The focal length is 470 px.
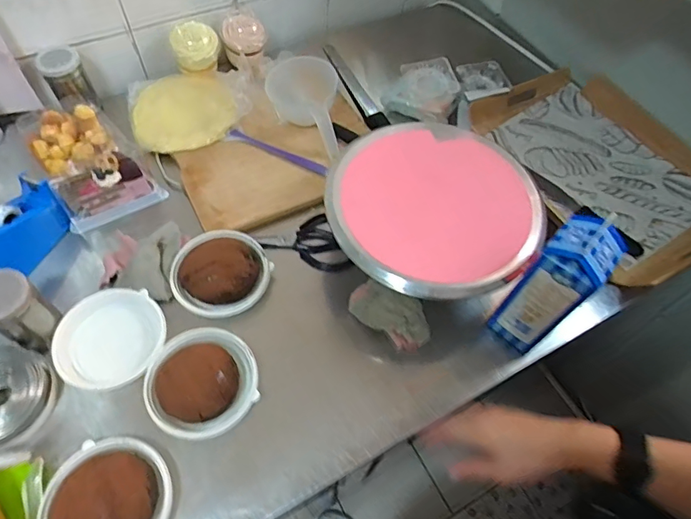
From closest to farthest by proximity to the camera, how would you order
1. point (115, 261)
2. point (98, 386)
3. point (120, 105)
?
point (98, 386) < point (115, 261) < point (120, 105)

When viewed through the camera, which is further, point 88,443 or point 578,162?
point 578,162

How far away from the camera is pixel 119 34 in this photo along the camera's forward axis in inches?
32.82

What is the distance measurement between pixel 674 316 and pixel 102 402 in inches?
41.46

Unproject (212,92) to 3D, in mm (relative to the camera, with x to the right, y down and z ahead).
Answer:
(-233, -292, 819)

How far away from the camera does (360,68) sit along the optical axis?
120.9 centimetres

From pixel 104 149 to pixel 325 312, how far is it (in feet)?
1.457

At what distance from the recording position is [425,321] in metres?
0.654

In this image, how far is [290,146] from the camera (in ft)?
2.702

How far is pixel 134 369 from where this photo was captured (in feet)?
2.025

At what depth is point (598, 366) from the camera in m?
1.152

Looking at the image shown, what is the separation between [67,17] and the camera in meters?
0.779

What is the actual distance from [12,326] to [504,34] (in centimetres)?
107.7

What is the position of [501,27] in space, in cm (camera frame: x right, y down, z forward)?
(35.0, -52.1, 105.2)

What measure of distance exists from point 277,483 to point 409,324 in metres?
0.258

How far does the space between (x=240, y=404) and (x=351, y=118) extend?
1.766 feet

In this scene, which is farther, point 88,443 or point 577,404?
point 577,404

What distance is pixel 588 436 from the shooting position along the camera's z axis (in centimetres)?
43.4

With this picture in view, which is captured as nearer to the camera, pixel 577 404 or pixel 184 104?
pixel 184 104

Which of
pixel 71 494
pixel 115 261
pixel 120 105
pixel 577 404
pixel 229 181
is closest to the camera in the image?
pixel 71 494

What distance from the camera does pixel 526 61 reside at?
3.425 feet

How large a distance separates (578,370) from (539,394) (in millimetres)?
184

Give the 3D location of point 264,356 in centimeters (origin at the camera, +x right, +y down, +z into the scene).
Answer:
(-11.1, 13.3, 64.5)
